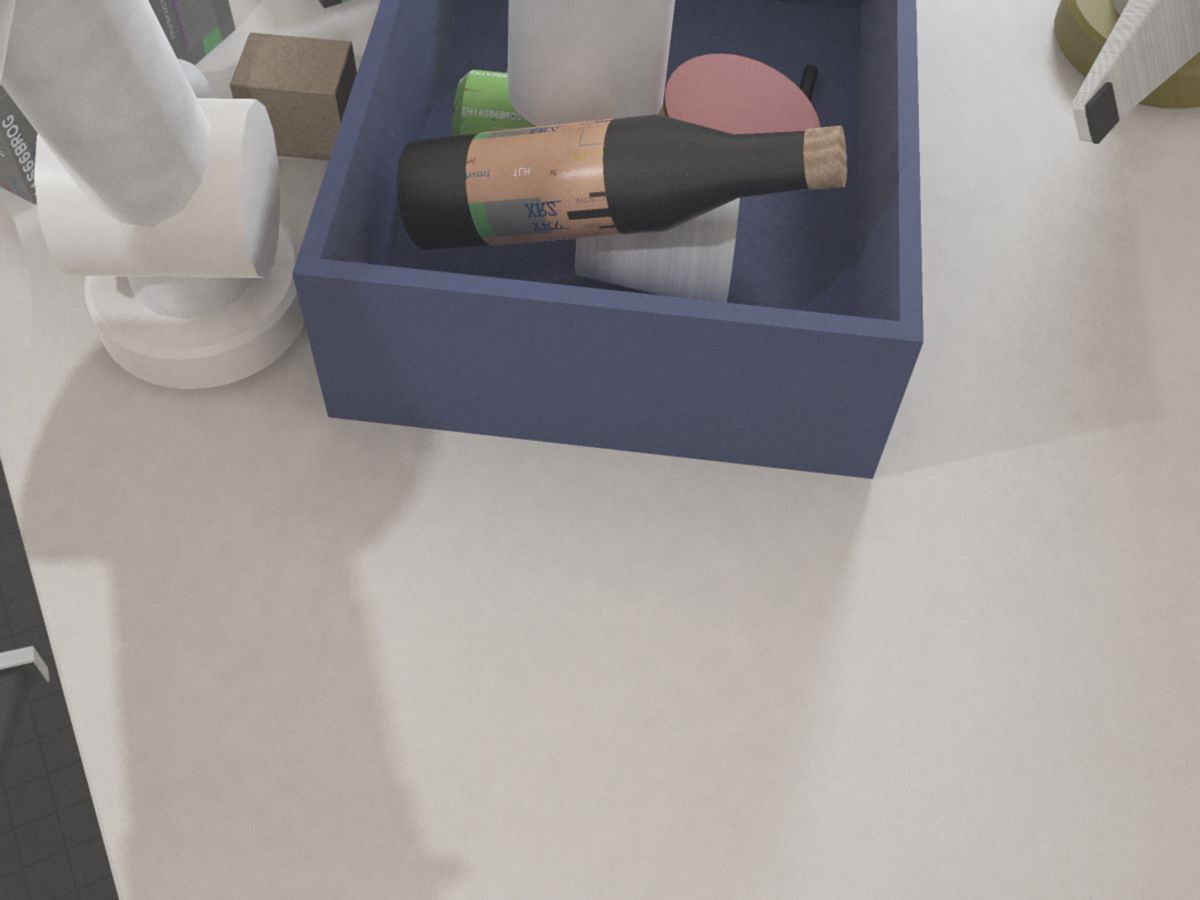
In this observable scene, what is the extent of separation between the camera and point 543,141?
0.687 meters

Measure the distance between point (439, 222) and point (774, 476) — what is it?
225 mm

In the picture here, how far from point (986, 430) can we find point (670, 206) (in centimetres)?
22.2

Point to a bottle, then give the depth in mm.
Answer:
[598,178], 674 mm

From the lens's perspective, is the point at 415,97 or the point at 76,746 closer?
the point at 415,97

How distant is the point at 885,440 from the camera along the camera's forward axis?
692mm

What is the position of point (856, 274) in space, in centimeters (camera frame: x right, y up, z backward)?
(15.4, 10.5, -80.0)

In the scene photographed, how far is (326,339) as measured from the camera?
26.62 inches

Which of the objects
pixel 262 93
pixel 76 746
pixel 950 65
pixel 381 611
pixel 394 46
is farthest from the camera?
pixel 76 746

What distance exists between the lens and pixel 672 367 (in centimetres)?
66.2

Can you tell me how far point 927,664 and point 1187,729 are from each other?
12.7 cm

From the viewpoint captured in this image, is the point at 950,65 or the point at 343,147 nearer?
the point at 343,147

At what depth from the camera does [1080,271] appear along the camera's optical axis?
31.88 inches

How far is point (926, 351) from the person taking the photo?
773 mm

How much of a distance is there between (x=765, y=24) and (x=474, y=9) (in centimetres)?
20.2

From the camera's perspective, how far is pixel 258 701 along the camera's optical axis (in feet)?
2.110

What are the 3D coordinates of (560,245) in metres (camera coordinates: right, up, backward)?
(-0.024, 0.124, -0.806)

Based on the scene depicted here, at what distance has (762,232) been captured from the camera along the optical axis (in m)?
0.816
